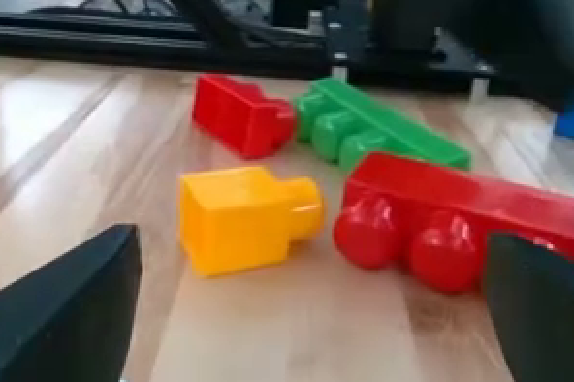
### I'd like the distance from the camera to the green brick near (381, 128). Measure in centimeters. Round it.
33 centimeters.

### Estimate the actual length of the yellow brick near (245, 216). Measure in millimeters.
61 millimeters.

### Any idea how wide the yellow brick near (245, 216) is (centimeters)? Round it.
4 centimeters.

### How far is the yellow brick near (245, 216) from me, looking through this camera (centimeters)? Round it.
25 centimeters.

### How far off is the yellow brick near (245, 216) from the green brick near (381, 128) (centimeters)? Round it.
11 centimeters.

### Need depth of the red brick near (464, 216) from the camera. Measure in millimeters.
243 millimeters.

